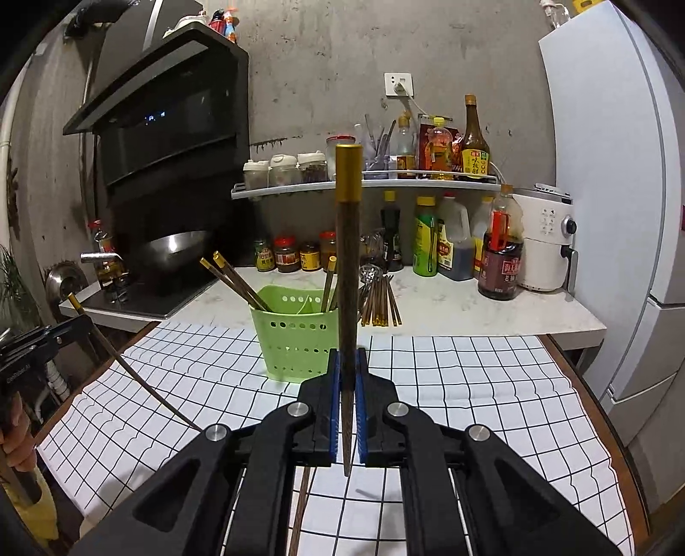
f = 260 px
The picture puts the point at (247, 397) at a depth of 36 centimetres.
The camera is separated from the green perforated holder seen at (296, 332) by 36 centimetres.
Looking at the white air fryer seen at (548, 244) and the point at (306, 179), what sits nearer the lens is the white air fryer seen at (548, 244).
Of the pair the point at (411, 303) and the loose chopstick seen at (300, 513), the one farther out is the point at (411, 303).
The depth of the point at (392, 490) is 22 centimetres.
